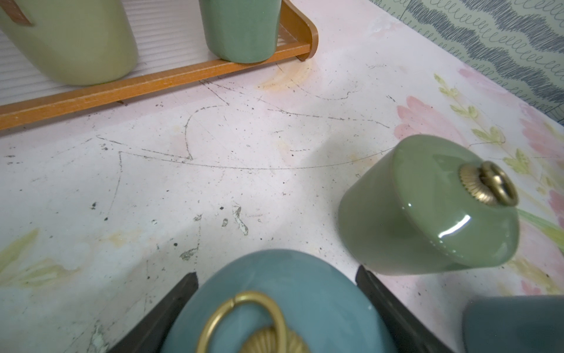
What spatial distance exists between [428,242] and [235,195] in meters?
0.130

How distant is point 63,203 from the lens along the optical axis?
5.43 inches

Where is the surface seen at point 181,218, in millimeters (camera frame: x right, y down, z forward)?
(-72, 33, 149)

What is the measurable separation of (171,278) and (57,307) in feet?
0.194

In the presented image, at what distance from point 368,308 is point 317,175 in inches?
5.10

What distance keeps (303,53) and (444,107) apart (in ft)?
0.736

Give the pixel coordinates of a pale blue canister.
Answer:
[289,272]

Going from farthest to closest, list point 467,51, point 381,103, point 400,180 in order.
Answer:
point 467,51 > point 381,103 > point 400,180

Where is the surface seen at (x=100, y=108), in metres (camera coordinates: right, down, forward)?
(-0.160, -0.054, 0.178)

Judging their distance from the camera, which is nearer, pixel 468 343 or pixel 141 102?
pixel 468 343

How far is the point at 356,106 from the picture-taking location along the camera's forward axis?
0.254m

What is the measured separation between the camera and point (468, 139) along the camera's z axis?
0.269 metres

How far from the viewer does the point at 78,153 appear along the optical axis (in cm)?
15.6

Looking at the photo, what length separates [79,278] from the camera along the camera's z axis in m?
0.121

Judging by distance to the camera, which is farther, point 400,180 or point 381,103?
point 381,103

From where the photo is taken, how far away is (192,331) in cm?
6.1

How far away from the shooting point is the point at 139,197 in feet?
0.491

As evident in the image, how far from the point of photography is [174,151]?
17.3cm
